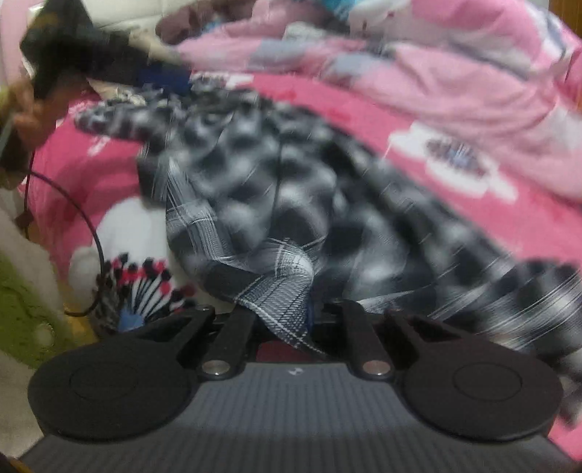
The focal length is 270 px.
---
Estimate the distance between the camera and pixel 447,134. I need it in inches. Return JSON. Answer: {"value_in": 18.3}
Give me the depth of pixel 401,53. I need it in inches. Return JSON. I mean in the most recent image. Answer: {"value_in": 22.4}
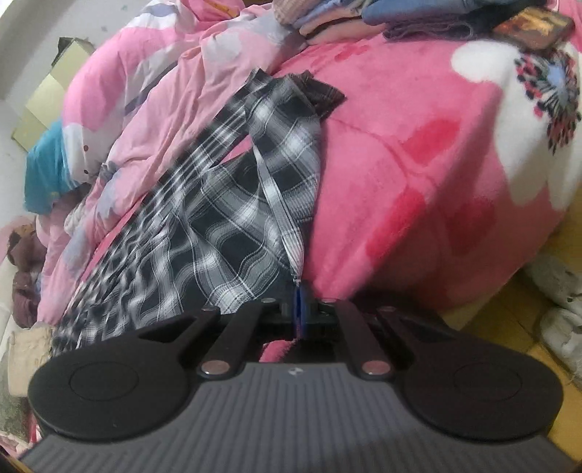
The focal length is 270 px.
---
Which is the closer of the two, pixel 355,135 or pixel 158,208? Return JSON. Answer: {"value": "pixel 355,135"}
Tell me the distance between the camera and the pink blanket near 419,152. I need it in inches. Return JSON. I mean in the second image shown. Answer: {"value_in": 6.2}
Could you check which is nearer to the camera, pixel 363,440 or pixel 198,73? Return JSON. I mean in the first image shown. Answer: {"value": "pixel 363,440"}
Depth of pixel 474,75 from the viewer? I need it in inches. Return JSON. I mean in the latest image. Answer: {"value_in": 6.4}
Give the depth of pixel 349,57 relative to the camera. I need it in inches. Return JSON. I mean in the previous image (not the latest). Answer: {"value_in": 26.0}
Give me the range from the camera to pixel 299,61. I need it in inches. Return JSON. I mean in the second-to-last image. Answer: {"value_in": 26.5}
